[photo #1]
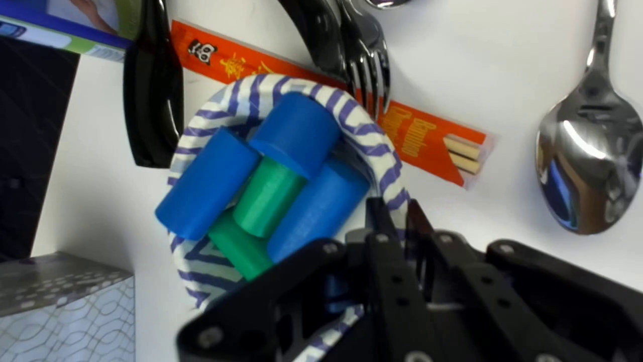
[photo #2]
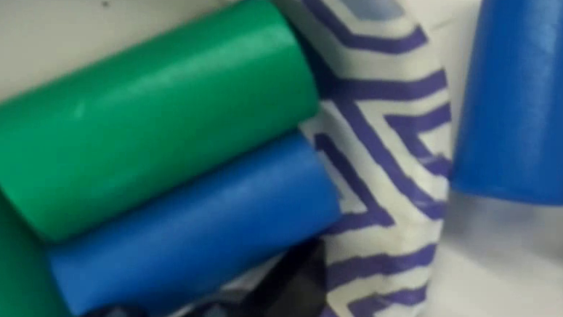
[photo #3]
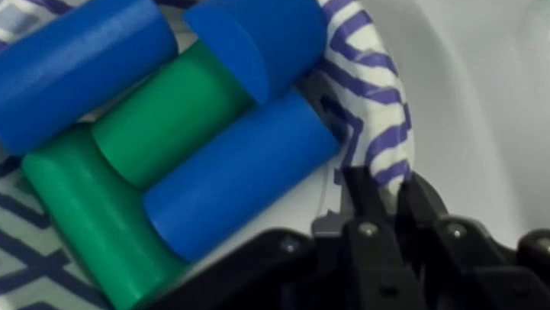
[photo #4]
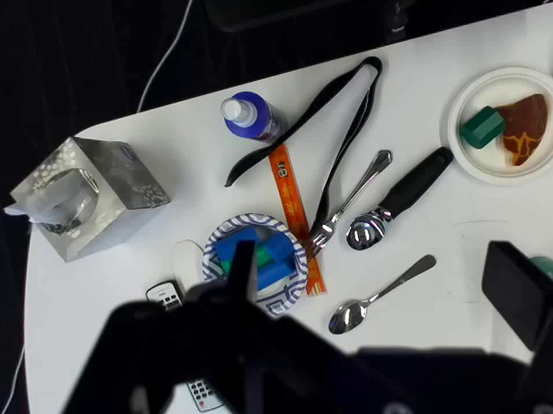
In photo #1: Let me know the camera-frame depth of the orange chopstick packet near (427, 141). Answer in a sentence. From the lens, the orange chopstick packet near (427, 141) is about 191mm away.
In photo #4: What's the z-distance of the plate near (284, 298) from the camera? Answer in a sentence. The plate near (284, 298) lies at roughly 607mm from the camera.
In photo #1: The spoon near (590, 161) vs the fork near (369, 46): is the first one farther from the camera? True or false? False.
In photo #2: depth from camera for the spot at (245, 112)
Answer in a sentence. The camera is separated from the spot at (245, 112) by 125mm.
